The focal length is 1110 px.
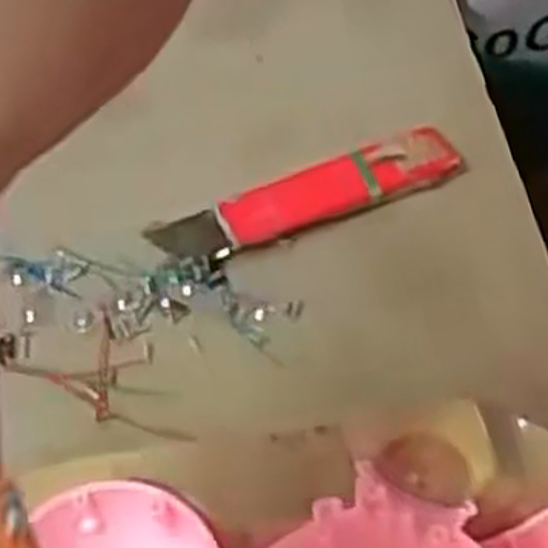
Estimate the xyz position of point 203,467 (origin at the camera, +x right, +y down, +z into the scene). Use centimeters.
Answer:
(-1.7, 4.7, 27.3)

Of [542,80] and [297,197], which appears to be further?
[542,80]

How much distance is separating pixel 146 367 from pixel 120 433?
0.076 feet

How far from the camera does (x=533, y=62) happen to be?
34.47 inches

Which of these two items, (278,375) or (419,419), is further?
(278,375)

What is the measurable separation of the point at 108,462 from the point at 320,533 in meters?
0.056

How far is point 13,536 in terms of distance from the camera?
136 millimetres

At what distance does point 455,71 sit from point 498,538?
0.684 feet

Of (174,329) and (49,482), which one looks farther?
(174,329)

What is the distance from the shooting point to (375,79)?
43.4 cm

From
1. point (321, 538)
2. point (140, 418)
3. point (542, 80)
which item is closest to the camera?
point (321, 538)

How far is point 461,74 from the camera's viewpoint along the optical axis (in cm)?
42.3

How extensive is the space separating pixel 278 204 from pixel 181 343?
0.056m

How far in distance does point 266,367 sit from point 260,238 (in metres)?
0.046

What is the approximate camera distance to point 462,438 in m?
0.259

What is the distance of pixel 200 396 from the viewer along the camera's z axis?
33.9 cm

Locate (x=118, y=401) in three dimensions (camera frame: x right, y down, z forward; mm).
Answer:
(-47, 38, 341)

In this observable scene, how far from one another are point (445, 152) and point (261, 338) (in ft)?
0.303

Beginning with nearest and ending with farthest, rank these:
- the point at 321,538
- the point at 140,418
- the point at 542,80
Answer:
the point at 321,538 → the point at 140,418 → the point at 542,80

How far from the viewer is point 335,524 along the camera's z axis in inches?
10.11

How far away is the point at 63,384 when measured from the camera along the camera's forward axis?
0.349 meters

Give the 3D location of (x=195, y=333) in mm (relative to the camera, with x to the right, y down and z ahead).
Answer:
(-25, 19, 354)

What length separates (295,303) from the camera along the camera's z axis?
35.4cm
